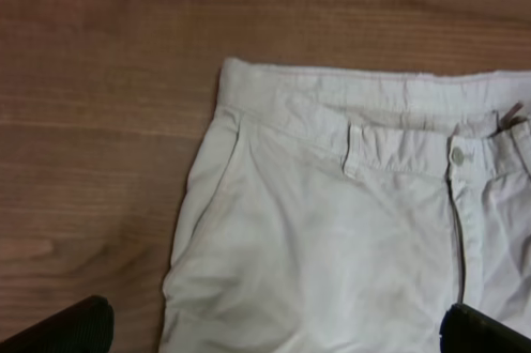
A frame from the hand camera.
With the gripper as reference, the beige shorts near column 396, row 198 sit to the right.
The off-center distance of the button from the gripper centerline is 166 mm to the right.
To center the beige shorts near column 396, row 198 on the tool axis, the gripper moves 106 mm to the right and 70 mm down.
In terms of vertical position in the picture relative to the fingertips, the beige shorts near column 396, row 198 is further up.
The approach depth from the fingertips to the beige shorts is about 211 mm.
